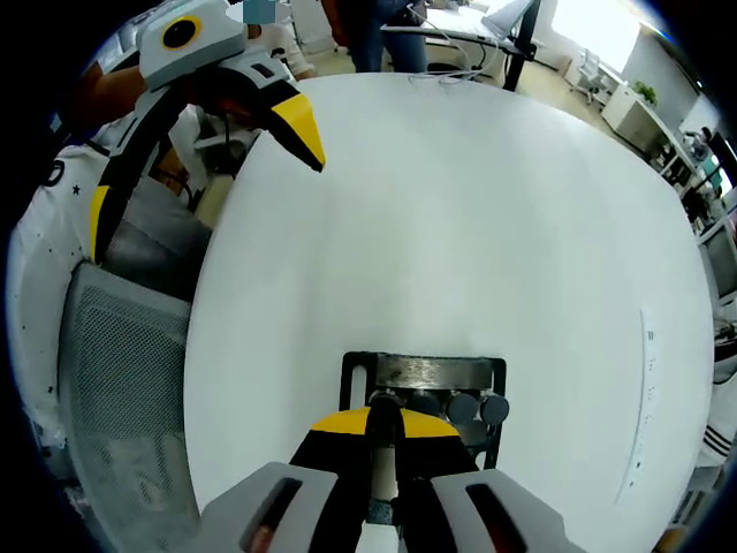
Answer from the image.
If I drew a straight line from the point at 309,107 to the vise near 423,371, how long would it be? approximately 6.7 inches
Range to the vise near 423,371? approximately 5.9 inches
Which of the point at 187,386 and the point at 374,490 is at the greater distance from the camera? the point at 187,386
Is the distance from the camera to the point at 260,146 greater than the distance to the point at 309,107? yes
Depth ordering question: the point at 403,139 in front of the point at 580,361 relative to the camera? no
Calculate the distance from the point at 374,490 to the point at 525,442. approximately 5.6 inches
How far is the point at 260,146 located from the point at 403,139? approximately 8.0 inches
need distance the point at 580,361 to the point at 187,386 approximately 16.4 inches
